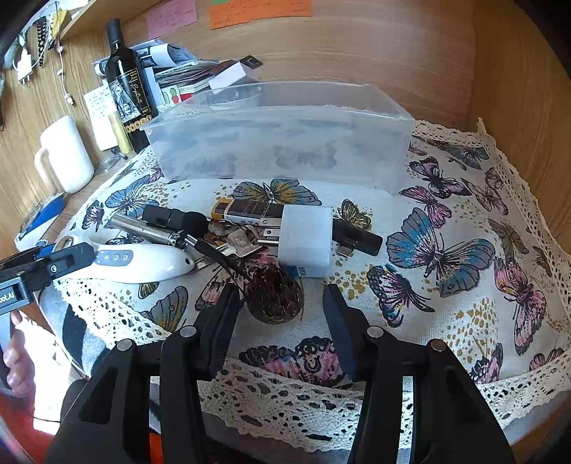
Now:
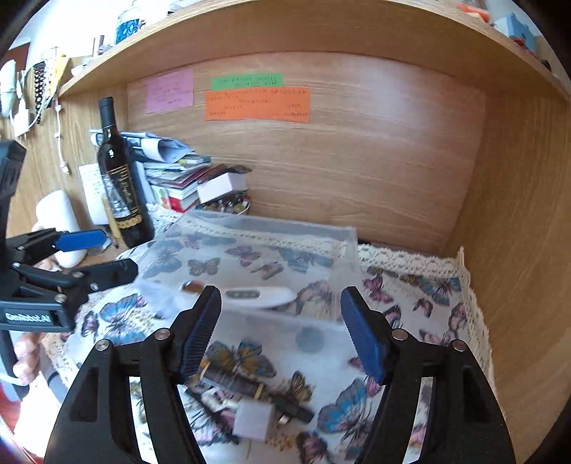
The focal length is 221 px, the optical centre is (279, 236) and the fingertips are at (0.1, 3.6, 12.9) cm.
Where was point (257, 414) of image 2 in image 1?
[314, 218]
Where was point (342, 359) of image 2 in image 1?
[392, 191]
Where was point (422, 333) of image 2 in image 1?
[464, 181]
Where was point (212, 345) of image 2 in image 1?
[238, 186]
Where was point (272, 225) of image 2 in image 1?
[289, 90]
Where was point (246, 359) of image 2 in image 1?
[282, 193]
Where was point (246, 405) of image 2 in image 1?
[296, 209]
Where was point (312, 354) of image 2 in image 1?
[357, 185]
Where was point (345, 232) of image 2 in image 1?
[367, 87]
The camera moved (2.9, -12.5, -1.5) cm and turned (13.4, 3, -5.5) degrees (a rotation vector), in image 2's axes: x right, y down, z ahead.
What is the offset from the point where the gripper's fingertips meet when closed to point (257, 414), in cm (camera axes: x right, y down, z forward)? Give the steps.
Same point in image 1: (314, 218)
Lens distortion: too large to triangulate
Estimated depth ≈ 13.5 cm
Right of the camera ≈ -1.8 cm
Down from the camera ≈ 14.4 cm
From the fingertips = (right, down, depth) - fingertips = (-1.8, 14.4, 13.5) - (0.1, 3.6, 12.9) = (-1.9, 10.8, 0.6) cm
Is that point where the fingertips would close? no
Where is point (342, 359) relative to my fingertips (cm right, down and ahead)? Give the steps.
Same point in image 1: (392, 191)
Lens distortion: too large to triangulate
Estimated depth ≈ 21.0 cm
Right of the camera ≈ 7.0 cm
Down from the camera ≈ 13.6 cm
From the fingertips = (right, down, depth) - fingertips = (7.0, 13.6, 21.0) - (0.1, 3.6, 12.9) = (6.9, 10.0, 8.1) cm
Is that point where the fingertips would close? no
